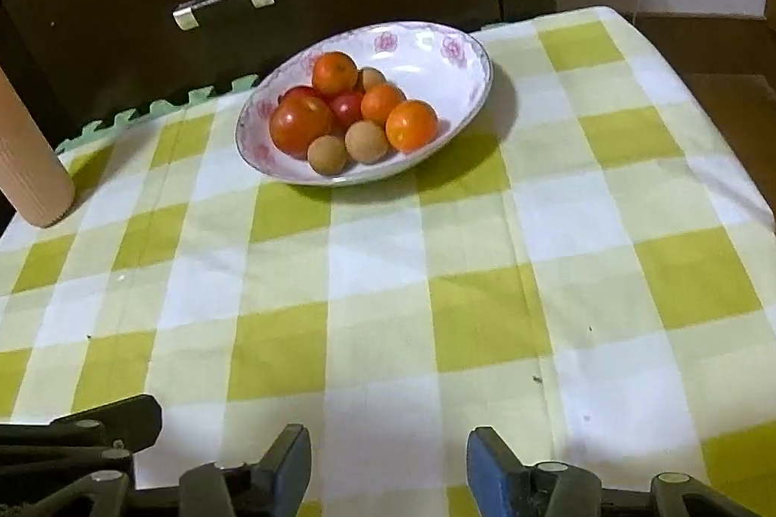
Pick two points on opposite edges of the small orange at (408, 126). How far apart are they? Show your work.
Actual size ~ 3.4 cm
Edges: (388, 138), (434, 111)
Size in pixels = sqrt((434 - 388)**2 + (138 - 111)**2) = 53 px
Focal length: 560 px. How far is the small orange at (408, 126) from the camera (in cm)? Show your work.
Depth = focal length * actual size / size in pixels = 560 * 3.4 / 53 = 35.9 cm
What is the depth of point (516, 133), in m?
0.355
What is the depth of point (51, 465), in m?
0.114
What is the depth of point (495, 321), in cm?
27.9
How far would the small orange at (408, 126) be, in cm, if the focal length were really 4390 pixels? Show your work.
Depth = focal length * actual size / size in pixels = 4390 * 3.4 / 53 = 281.6 cm
